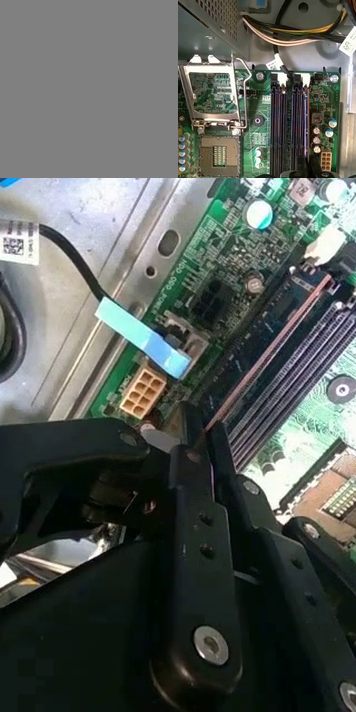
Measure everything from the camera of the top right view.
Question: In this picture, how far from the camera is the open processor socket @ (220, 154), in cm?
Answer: Roughly 18 cm.

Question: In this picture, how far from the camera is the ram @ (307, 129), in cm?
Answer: Roughly 17 cm.

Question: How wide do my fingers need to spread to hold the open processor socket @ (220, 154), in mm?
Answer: It measures about 40 mm.

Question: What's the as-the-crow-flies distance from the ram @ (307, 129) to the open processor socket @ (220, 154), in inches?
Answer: They're about 4 in apart.

